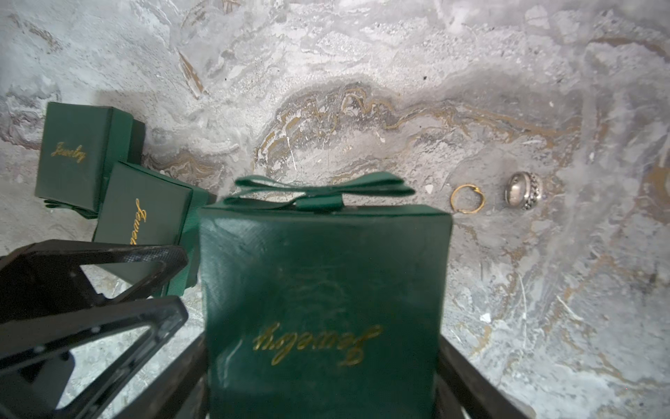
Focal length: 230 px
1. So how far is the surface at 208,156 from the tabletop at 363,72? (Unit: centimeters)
~15.1 cm
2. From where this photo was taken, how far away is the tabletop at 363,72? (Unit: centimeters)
~18.4 cm
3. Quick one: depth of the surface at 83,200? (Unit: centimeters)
~20.2 cm
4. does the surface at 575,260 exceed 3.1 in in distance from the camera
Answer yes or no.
Yes
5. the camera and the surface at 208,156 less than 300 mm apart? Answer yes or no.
Yes
